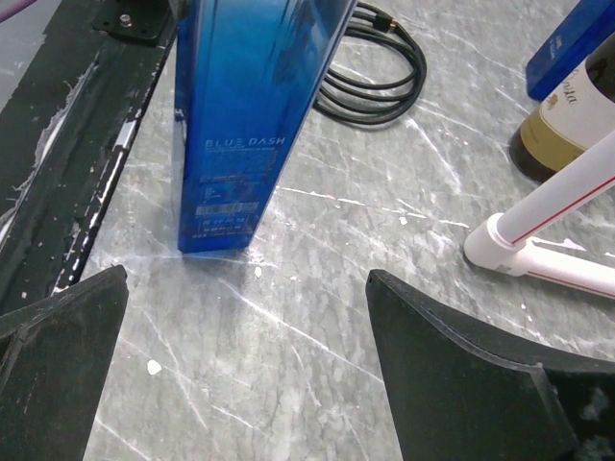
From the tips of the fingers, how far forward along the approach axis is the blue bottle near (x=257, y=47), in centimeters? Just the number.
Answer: 8.2
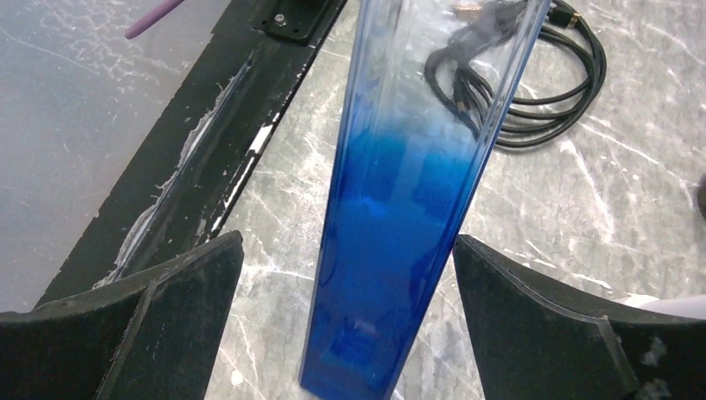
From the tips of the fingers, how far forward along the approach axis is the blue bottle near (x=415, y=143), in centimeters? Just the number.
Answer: 2.4
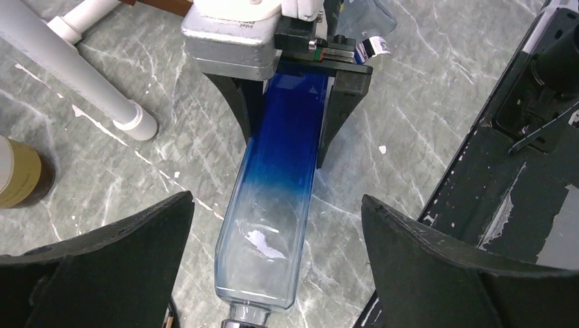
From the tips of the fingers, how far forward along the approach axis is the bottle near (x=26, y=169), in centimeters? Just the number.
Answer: 11.2
